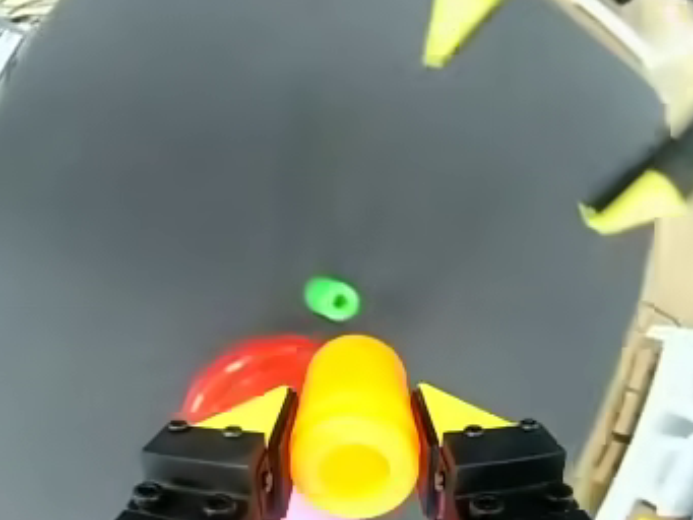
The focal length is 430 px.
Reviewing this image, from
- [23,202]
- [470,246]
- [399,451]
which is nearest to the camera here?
[399,451]

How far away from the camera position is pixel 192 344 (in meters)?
0.305

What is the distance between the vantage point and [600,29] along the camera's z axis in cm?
139.7

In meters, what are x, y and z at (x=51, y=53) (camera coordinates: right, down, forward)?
(-0.251, -0.167, 0.267)

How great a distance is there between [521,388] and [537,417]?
44 mm

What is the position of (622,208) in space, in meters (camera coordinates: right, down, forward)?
(0.105, -0.019, 0.138)

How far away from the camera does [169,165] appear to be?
0.299m

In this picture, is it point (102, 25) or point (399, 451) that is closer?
point (399, 451)

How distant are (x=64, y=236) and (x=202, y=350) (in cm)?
14.0

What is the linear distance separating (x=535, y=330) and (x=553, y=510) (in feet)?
1.163

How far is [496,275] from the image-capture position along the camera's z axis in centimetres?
36.9

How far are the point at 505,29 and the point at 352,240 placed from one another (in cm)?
27.3

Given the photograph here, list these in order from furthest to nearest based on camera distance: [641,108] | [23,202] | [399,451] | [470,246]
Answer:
1. [641,108]
2. [470,246]
3. [23,202]
4. [399,451]

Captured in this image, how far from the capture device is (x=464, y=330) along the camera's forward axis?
0.362 m

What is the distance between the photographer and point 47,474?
0.269 meters

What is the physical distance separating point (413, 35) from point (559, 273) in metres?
0.268

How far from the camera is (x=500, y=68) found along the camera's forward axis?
1.218 feet

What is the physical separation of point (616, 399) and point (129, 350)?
1.622 meters

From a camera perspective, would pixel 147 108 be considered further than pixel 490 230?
No

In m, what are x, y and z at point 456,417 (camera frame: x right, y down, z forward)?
(0.024, 0.035, 0.089)

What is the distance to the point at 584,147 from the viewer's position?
39.9 centimetres

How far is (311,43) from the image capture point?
1.063ft

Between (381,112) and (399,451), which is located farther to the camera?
(381,112)
